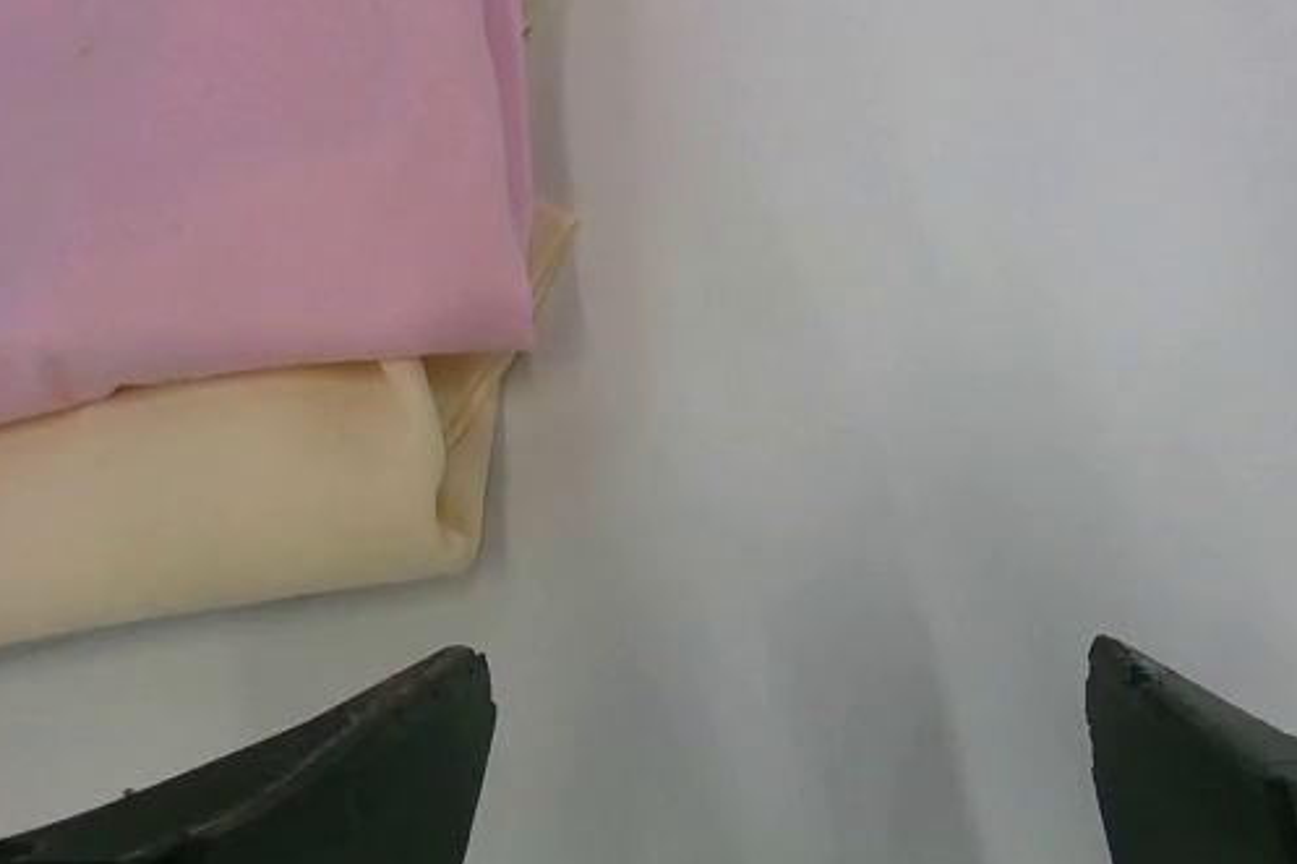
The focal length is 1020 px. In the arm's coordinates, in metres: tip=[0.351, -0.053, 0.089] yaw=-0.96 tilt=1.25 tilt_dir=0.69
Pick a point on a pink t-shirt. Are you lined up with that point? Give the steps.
Pink t-shirt: at (230, 144)
Going straight down, the gripper lands at: (870, 747)
Offset right in the picture ≈ -0.126 m
Offset up in the picture ≈ 0.126 m
Picture right, in the arm's axes = (cos(yaw), sin(yaw)) = (cos(-0.96), sin(-0.96)) = (0.574, -0.819)
Picture up, in the arm's axes = (-sin(yaw), cos(yaw)) = (0.819, 0.574)
Move = offset right * picture right + offset up * picture up = -0.126 * (0.574, -0.819) + 0.126 * (0.819, 0.574) = (0.031, 0.176) m
Goal = tip + move = (0.351, -0.053) + (0.031, 0.176) = (0.382, 0.123) m
Length of the move = sqrt(0.031^2 + 0.176^2) = 0.179 m
Lined up (within 0.02 m)? 0.179 >= 0.02, so no
